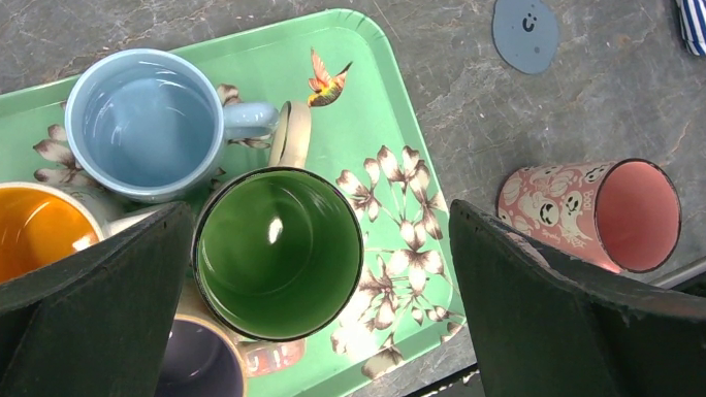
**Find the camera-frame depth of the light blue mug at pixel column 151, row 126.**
34.7 cm

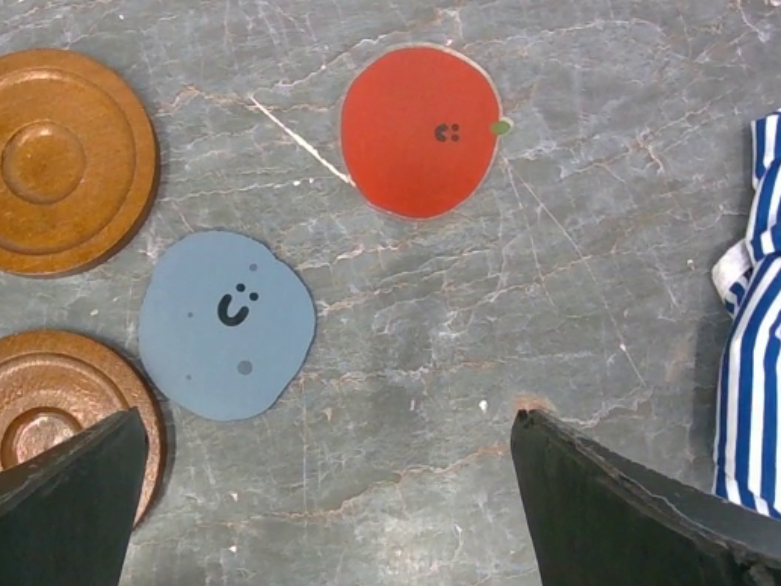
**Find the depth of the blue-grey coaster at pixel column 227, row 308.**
30.8 cm

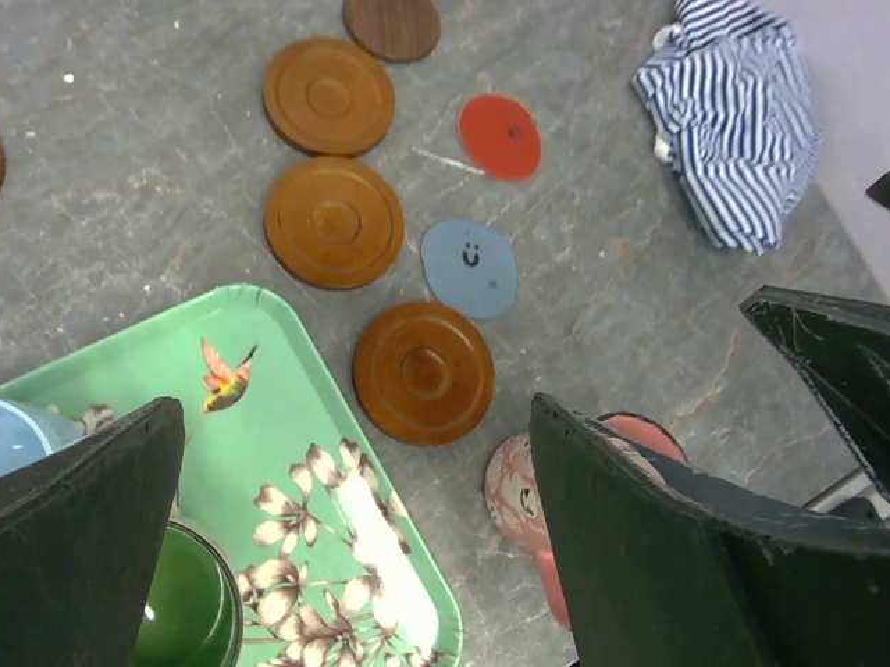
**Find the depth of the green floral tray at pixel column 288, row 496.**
41.1 cm

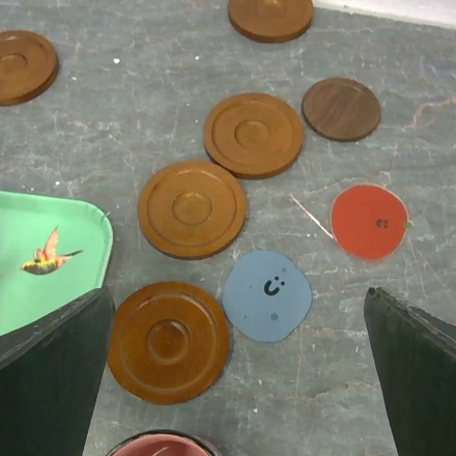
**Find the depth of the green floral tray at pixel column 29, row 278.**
42.4 cm

